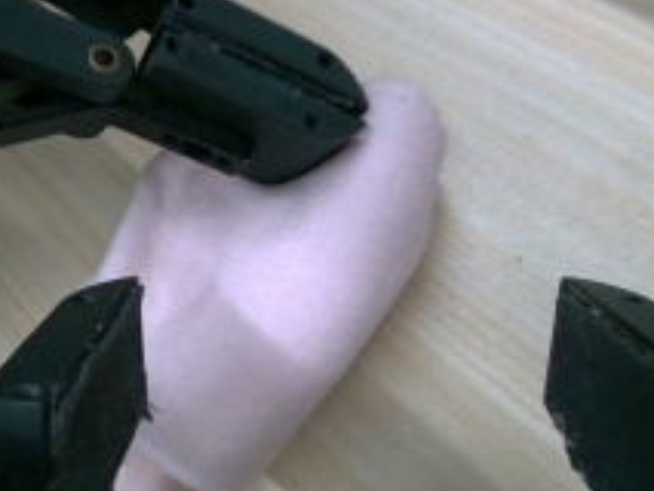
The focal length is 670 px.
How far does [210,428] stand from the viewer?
0.415ft

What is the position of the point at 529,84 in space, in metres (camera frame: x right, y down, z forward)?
(0.046, -0.037, 0.158)

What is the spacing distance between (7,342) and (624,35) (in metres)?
0.167

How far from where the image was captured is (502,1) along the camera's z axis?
16.9cm

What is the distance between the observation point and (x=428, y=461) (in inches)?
5.14

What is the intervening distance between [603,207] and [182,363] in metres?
0.092

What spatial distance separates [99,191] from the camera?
0.586 ft

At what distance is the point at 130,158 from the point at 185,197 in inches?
1.71

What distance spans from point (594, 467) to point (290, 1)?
149 millimetres

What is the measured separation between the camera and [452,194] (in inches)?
5.99

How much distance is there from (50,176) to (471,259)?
0.118m

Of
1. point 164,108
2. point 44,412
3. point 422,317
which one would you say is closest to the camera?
point 44,412

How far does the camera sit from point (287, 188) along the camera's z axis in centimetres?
14.0

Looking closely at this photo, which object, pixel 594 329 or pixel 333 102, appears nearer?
pixel 594 329

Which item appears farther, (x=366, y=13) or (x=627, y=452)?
(x=366, y=13)

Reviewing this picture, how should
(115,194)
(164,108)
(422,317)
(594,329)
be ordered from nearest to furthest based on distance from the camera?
1. (594,329)
2. (164,108)
3. (422,317)
4. (115,194)

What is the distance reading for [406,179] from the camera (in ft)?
0.445

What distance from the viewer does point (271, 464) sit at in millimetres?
137

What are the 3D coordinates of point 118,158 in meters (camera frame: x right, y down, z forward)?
(-0.058, -0.024, 0.182)

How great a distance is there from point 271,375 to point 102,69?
6.2 centimetres

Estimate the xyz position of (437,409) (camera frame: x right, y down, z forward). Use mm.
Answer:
(22, 33, 134)

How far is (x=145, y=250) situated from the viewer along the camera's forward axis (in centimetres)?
14.6

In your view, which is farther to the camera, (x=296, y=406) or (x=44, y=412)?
(x=296, y=406)
